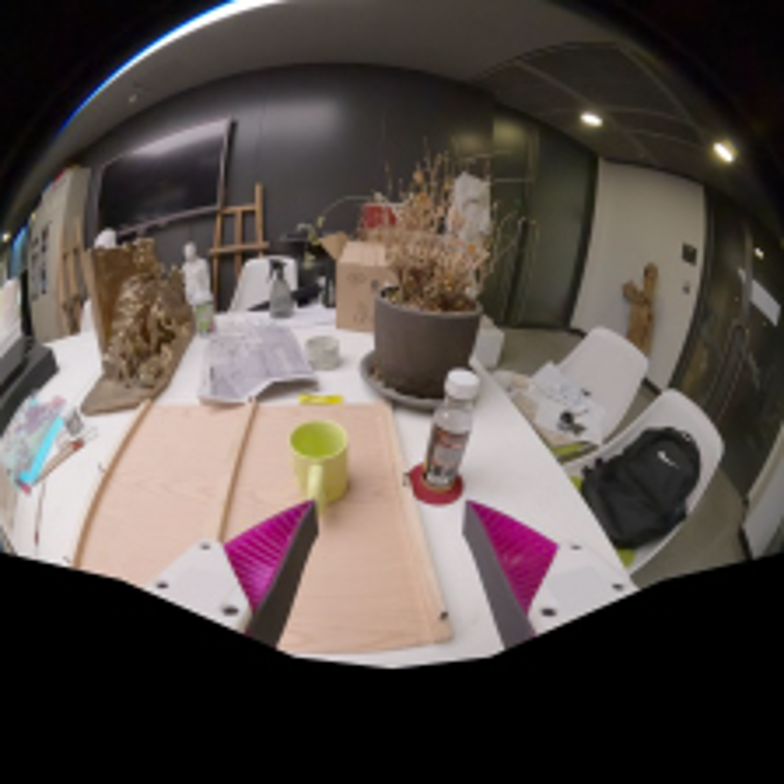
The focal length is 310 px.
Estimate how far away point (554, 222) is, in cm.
281.3
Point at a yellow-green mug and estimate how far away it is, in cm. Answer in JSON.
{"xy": [323, 474], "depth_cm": 35.9}
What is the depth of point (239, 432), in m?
0.488
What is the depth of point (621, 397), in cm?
102.8
